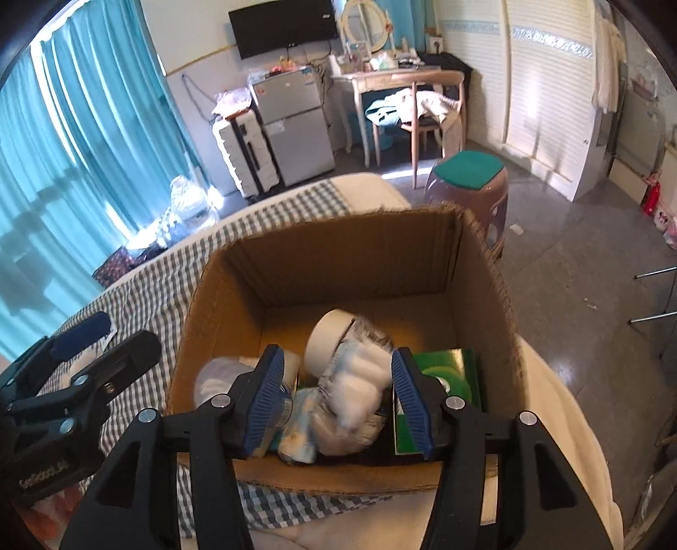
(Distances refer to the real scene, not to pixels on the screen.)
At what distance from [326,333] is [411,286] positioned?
0.131 m

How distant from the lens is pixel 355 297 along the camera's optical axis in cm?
34.9

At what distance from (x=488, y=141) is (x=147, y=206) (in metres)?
2.983

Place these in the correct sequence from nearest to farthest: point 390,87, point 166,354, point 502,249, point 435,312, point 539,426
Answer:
point 539,426
point 435,312
point 166,354
point 502,249
point 390,87

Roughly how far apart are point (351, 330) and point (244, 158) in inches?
62.30

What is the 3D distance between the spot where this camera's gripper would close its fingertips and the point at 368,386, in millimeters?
86

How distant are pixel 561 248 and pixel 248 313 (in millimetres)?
1557

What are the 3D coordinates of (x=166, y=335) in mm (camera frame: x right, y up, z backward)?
(-314, -93, -394)

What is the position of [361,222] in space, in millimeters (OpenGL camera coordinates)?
(22, 60, -248)

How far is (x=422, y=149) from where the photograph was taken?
172.6 centimetres

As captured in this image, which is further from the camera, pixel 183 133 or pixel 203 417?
pixel 183 133

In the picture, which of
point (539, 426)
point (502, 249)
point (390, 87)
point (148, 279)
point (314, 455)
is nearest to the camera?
point (539, 426)

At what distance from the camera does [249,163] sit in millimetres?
1483

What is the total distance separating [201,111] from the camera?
54.56 inches

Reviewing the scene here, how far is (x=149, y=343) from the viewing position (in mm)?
94

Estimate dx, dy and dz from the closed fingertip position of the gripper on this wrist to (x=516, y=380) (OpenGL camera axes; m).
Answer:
(0.120, -0.029, -0.010)

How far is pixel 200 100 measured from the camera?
1.316 metres

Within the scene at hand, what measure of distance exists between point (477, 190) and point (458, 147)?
0.940 m

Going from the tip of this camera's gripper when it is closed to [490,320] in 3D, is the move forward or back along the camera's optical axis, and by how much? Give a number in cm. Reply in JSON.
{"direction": "forward", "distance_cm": 6.3}

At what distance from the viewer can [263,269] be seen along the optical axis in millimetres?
302

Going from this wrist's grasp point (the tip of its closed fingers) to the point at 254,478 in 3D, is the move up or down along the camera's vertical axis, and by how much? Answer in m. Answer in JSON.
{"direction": "down", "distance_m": 0.108}

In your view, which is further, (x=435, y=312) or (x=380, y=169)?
(x=380, y=169)

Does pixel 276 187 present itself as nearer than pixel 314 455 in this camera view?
No

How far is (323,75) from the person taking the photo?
1.479 metres

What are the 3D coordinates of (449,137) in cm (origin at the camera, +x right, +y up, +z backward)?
(67.3, 89.2, -130.4)

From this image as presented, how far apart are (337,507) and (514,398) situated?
0.217m

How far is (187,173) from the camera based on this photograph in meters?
1.709
